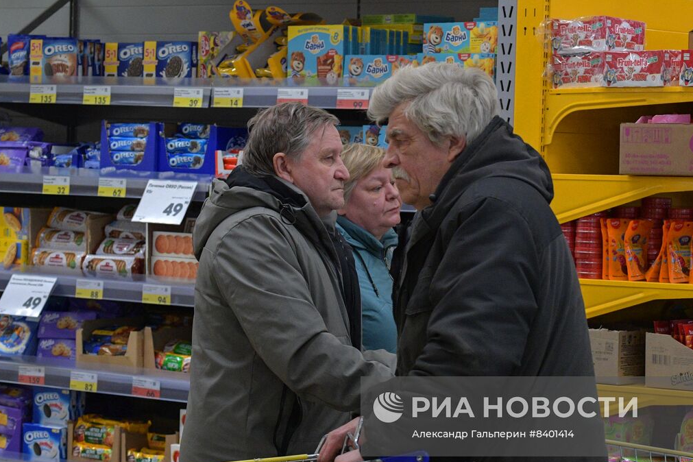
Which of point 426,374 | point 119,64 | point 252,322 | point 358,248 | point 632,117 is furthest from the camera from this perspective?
point 119,64

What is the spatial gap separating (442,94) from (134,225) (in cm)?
289

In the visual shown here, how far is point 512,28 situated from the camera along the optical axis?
3364 mm

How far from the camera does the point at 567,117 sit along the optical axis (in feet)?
11.6

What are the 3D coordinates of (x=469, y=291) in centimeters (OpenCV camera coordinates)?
(19, 10, 162)

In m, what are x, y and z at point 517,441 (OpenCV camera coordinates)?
(0.29, 0.35, 1.73)

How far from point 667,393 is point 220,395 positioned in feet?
5.14

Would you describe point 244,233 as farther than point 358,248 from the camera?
No

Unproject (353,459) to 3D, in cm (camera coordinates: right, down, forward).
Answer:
(1, 39, 175)

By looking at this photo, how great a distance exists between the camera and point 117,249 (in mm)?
4423

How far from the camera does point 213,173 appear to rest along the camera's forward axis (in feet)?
13.8

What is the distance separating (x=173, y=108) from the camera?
16.1 feet

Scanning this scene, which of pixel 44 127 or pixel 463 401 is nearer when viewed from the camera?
pixel 463 401

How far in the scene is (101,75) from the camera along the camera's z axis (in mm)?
4505

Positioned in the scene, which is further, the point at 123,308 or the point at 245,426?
the point at 123,308

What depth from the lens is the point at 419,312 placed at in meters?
1.78

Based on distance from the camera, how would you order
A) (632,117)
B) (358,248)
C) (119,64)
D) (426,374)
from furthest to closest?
(119,64) → (632,117) → (358,248) → (426,374)

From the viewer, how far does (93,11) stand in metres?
5.16

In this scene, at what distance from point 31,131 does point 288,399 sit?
8.96ft

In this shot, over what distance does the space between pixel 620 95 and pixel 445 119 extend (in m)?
1.58

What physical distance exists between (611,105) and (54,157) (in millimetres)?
2464

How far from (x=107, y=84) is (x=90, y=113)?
2.79ft

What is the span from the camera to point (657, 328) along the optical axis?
135 inches
